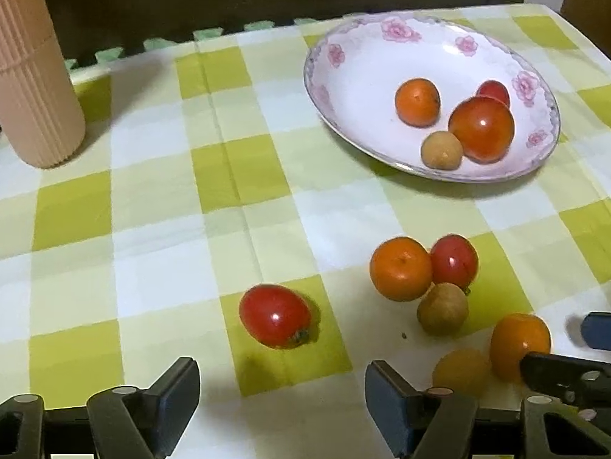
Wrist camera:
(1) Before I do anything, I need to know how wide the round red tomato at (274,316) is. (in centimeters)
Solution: 3.3 centimeters
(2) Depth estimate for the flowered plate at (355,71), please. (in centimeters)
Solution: 31.3 centimeters
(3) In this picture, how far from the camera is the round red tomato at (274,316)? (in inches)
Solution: 7.9 inches
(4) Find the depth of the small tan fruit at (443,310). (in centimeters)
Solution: 20.8 centimeters
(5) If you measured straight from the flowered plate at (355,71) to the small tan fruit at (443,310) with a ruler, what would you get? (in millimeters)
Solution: 196 millimeters
